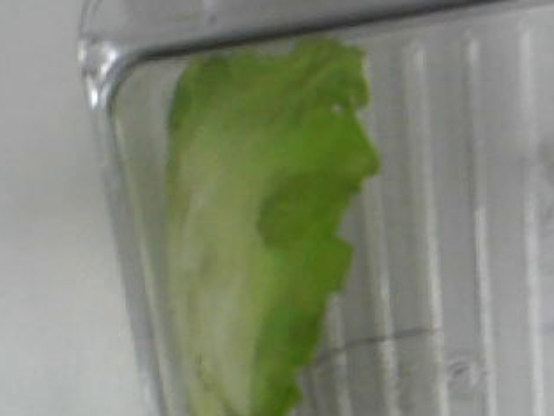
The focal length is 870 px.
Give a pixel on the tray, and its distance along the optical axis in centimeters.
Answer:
(528, 314), 20.1 centimeters

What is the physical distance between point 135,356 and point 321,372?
4.3 cm

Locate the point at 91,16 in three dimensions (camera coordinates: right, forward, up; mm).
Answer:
(-37, 175, 38)

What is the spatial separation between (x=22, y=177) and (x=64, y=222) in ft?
0.042

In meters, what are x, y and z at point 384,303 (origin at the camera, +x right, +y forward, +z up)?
(0.024, 0.197, -0.022)

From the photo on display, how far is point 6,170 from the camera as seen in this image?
0.181 meters

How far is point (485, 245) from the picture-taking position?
0.196 metres

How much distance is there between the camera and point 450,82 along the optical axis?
0.612ft

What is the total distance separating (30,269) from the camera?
186mm

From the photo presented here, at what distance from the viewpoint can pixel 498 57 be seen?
0.611ft

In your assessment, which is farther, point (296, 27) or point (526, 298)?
point (526, 298)

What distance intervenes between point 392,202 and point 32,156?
0.253 ft

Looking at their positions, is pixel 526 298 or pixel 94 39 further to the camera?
pixel 526 298

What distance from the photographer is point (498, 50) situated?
18.6 cm

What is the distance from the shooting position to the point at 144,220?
0.187 m

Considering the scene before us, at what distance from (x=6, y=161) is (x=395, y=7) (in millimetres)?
86

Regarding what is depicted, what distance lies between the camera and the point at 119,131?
18.1 centimetres

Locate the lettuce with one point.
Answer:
(264, 223)
